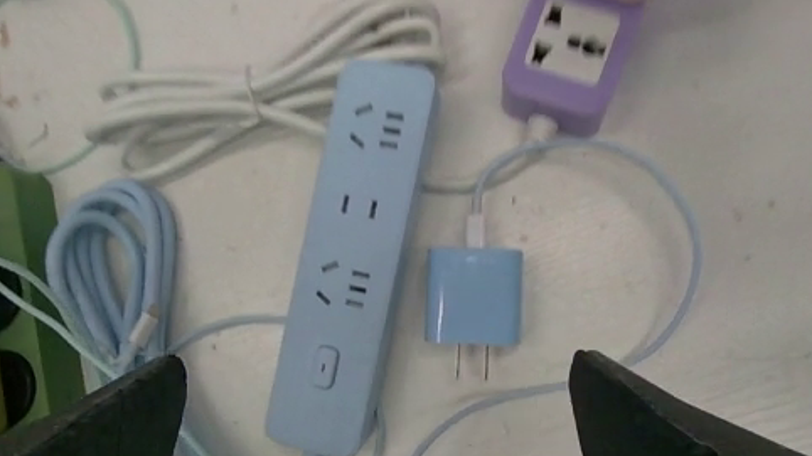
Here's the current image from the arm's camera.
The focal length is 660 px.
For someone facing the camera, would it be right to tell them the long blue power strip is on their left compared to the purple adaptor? No
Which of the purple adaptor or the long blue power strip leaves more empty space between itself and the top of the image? The long blue power strip
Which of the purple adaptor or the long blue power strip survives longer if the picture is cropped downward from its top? The long blue power strip
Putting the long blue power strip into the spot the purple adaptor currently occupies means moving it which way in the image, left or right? Right
